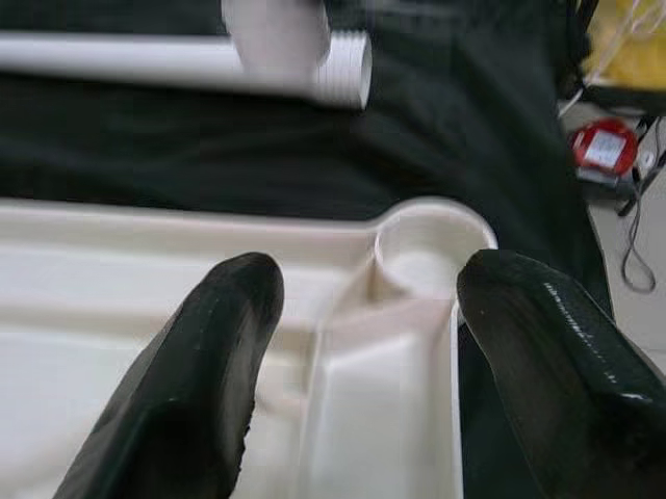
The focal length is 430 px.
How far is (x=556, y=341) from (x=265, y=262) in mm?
59

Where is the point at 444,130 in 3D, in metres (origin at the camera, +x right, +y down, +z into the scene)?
(0.071, -0.075, 0.268)

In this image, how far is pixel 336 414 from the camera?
0.155 m

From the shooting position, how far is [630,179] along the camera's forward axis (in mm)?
928

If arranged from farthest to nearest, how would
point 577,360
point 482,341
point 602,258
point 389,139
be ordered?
1. point 389,139
2. point 602,258
3. point 482,341
4. point 577,360

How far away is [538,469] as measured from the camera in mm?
68

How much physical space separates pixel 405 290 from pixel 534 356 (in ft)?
0.334

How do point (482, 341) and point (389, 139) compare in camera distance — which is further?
point (389, 139)

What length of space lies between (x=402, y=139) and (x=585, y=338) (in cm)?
21.7

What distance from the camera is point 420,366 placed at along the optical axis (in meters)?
0.164

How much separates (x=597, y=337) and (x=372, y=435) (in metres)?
0.107

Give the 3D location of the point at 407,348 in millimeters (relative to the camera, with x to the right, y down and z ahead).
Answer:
(30, 41, 168)

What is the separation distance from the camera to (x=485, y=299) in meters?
0.087

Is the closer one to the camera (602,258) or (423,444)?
(423,444)

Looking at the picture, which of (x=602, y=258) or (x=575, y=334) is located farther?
(x=602, y=258)

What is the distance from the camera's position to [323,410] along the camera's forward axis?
15.5cm

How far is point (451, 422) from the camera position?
5.90 inches

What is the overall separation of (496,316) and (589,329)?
0.067 ft

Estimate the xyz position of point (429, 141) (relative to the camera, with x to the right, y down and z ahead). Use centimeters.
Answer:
(6.0, -6.6, 26.1)

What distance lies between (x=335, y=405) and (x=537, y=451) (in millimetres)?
98

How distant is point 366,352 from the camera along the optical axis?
0.168m

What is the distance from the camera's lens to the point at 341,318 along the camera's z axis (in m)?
0.169

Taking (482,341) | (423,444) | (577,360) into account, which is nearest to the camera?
(577,360)
